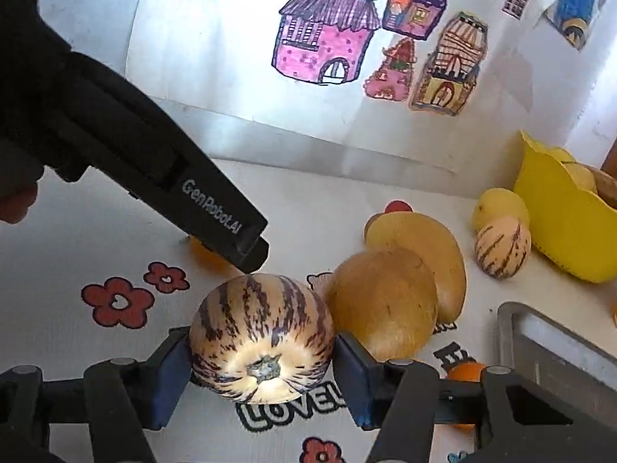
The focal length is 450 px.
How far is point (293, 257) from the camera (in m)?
0.266
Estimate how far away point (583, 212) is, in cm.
35.9
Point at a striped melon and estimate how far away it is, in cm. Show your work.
Location: (262, 331)
Edges: (190, 338), (333, 338)
Size in the image = 333 − 190 = 143 px
True size ≈ 4.1 cm
Depth = focal length × true size ÷ size in the image = 450 × 4.1 ÷ 143 = 12.9 cm
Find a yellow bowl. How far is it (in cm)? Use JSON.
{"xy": [591, 240], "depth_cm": 36.6}
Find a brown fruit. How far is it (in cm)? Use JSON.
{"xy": [381, 294], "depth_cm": 19.2}
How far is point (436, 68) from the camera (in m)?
0.355
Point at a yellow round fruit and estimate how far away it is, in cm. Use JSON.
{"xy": [498, 202], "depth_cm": 38.0}
